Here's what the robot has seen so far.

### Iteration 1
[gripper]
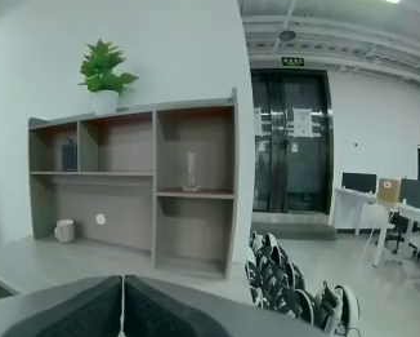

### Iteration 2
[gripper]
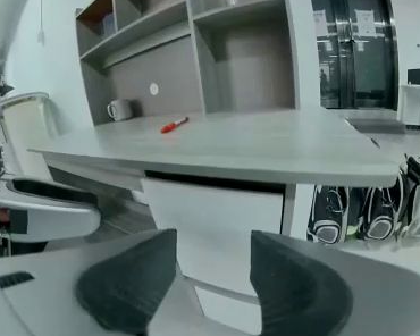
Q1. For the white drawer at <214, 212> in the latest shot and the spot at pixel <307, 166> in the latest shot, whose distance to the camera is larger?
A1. Between the white drawer at <214, 212> in the latest shot and the spot at pixel <307, 166> in the latest shot, the greater distance from the camera belongs to the white drawer at <214, 212> in the latest shot.

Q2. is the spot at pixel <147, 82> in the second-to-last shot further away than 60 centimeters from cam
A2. Yep

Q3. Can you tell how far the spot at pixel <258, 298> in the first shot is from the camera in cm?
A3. The estimated depth of the spot at pixel <258, 298> in the first shot from the camera is 94.8 centimeters.

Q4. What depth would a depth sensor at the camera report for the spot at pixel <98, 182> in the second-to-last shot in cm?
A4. The z-distance from the camera to the spot at pixel <98, 182> in the second-to-last shot is 74.6 centimeters.

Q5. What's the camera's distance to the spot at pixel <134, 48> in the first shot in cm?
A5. The estimated depth of the spot at pixel <134, 48> in the first shot from the camera is 73.7 centimeters.

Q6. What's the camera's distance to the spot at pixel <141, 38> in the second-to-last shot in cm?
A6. The distance between the camera and the spot at pixel <141, 38> in the second-to-last shot comes out to 73.6 centimeters.

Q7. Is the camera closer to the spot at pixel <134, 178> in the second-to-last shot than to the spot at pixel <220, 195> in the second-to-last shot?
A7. Nope

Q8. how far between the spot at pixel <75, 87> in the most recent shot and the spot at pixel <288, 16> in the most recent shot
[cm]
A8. The straight-line distance between the spot at pixel <75, 87> in the most recent shot and the spot at pixel <288, 16> in the most recent shot is 128.3 centimeters.

